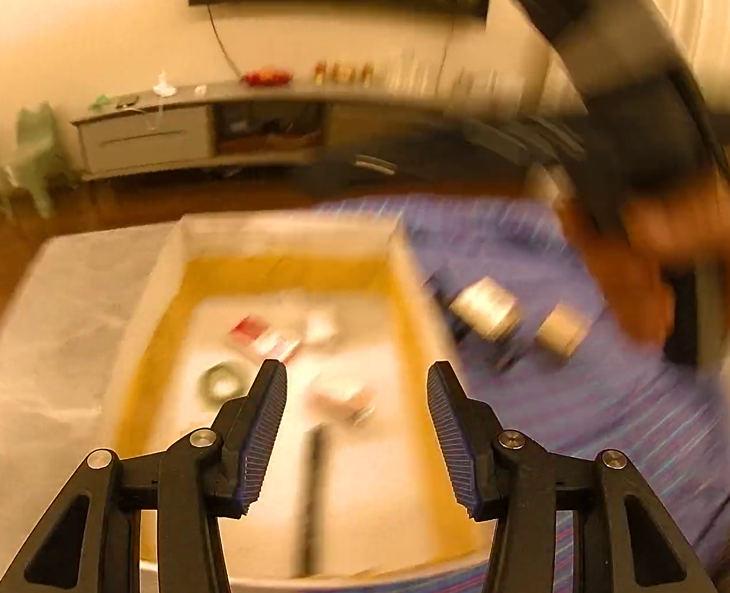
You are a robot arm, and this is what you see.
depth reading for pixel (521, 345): 408 mm
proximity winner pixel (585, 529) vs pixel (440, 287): pixel (585, 529)
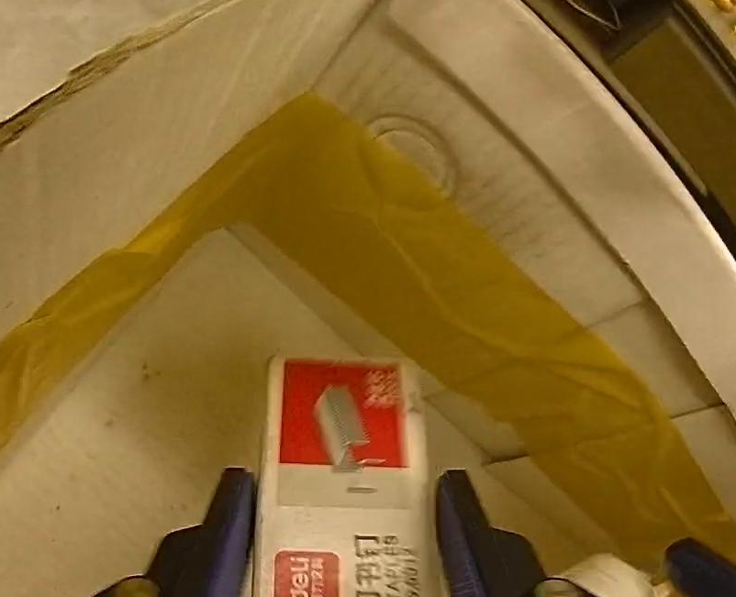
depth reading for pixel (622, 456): 149 mm
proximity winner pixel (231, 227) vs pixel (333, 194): pixel (333, 194)
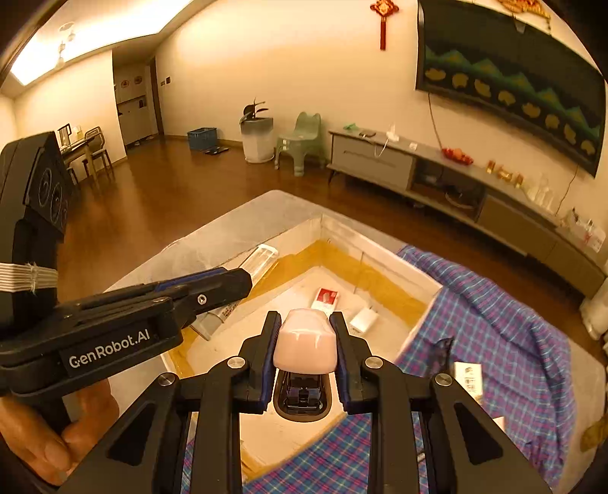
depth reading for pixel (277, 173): 1973 mm
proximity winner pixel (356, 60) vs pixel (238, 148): pixel (356, 60)
